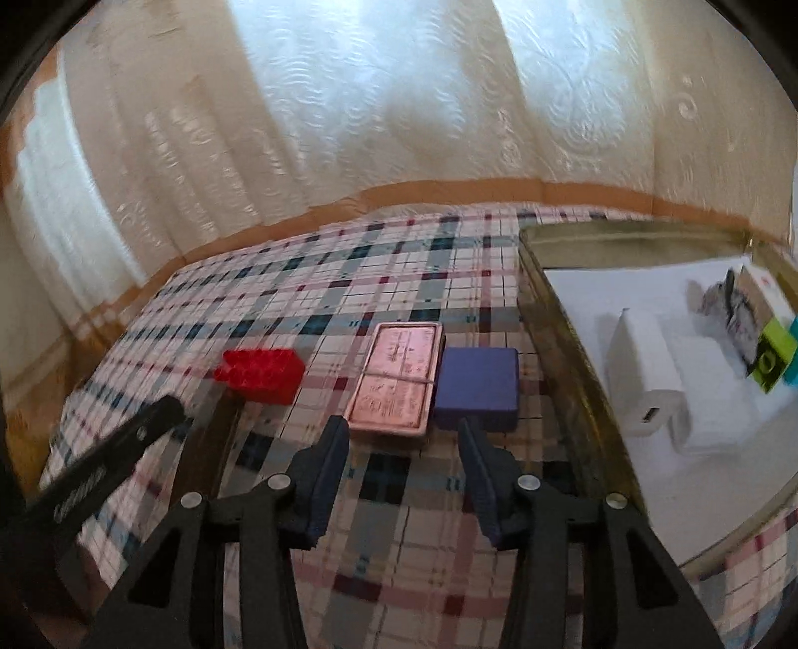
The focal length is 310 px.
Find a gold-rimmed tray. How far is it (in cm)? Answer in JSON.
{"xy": [558, 319], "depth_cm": 11.9}
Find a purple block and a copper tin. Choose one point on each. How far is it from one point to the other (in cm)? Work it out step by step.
Purple block: at (476, 387), depth: about 14.0 cm
Copper tin: at (399, 379), depth: about 15.6 cm
Gap across the image: about 3.6 cm
Depth gap = 15.6 - 14.0 = 1.6 cm
Total distance = sqrt(gap across the image^2 + depth gap^2) = sqrt(3.6^2 + 1.6^2) = 3.9 cm
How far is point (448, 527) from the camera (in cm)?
11.3
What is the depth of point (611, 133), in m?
0.206
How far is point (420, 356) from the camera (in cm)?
16.4
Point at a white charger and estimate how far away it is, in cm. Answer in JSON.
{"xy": [646, 369], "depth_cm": 9.2}
